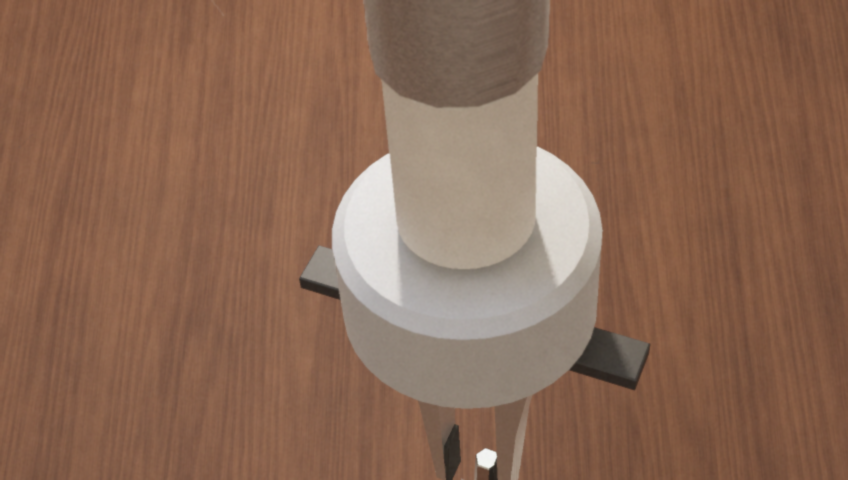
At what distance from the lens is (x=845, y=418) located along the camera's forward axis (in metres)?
0.708

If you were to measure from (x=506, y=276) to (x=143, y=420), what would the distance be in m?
0.354

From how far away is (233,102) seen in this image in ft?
2.594

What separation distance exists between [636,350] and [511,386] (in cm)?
4.6

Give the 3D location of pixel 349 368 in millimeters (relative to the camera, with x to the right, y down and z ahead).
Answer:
(-38, 65, 716)

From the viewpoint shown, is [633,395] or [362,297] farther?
[633,395]

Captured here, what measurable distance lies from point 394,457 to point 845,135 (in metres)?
0.315

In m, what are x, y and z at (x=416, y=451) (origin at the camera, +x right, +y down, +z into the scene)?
(-0.004, 0.105, 0.696)

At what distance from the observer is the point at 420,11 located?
322 millimetres

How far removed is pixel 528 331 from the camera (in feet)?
1.284

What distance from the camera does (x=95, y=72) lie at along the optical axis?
79.8cm

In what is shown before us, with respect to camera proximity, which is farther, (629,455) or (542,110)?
(542,110)

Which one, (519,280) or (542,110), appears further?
(542,110)

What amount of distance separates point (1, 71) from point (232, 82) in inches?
5.17

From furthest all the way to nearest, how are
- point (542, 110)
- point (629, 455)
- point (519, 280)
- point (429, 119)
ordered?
point (542, 110) > point (629, 455) > point (519, 280) > point (429, 119)

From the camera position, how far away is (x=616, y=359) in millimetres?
428

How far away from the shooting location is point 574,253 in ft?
1.314

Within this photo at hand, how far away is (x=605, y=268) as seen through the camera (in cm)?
74.6

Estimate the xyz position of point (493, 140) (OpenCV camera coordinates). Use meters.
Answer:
(0.018, -0.025, 0.358)

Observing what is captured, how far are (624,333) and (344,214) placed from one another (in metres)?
0.342

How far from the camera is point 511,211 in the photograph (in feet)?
1.257

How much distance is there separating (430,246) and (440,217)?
0.047ft

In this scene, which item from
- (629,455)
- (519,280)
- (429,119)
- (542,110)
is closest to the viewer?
(429,119)
